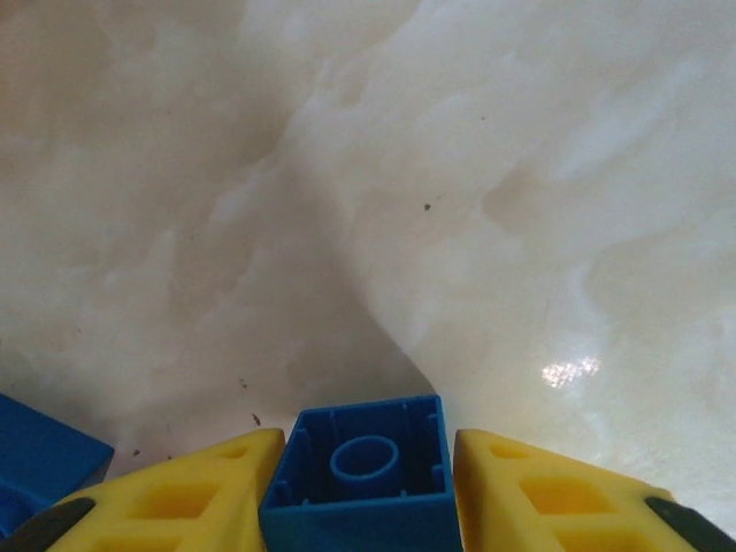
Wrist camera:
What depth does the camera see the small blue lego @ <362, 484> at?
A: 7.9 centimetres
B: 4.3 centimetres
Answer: A
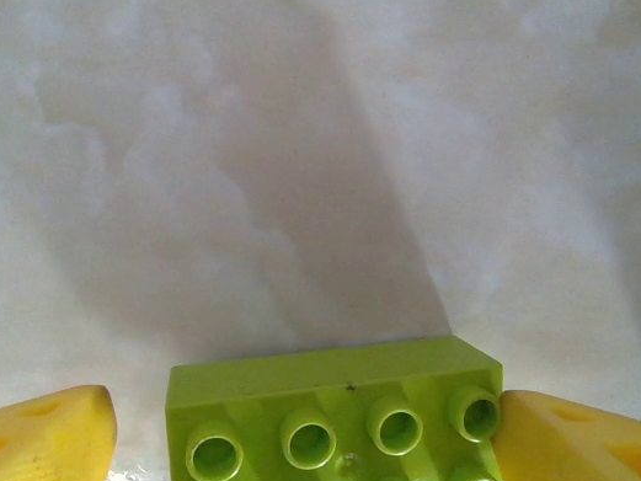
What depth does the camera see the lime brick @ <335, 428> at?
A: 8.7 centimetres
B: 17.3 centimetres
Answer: A
